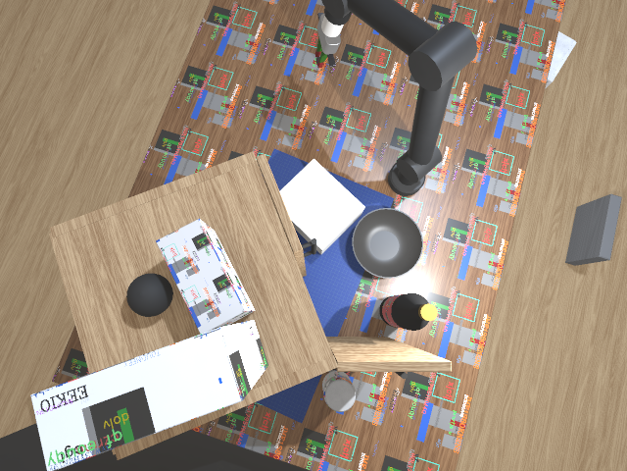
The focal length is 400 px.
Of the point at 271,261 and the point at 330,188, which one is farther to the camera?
the point at 330,188

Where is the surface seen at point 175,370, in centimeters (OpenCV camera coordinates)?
(-11.6, 11.3, 33.5)

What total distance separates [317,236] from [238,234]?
40.1 centimetres

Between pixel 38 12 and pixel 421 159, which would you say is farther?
pixel 38 12

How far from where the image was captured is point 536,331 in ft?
5.899

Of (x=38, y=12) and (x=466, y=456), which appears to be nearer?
(x=466, y=456)

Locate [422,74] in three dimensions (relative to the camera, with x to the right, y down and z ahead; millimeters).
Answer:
(173, -255, 631)

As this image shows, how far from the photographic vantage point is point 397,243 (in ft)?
3.385

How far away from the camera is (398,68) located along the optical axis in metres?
1.127

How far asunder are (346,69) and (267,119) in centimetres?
26.6

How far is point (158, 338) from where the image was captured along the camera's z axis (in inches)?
21.37

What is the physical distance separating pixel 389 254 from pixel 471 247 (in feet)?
0.711

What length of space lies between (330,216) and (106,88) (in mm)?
1644

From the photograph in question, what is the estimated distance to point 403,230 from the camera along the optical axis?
3.374 feet

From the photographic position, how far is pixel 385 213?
1017 mm

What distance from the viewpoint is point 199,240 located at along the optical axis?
1.594ft

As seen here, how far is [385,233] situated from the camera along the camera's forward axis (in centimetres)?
103.7

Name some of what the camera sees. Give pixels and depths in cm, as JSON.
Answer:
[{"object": "ball", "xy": [150, 294], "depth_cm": 49.9}, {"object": "box", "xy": [205, 276], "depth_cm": 47.8}, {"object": "jar", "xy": [338, 391], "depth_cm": 85.3}]
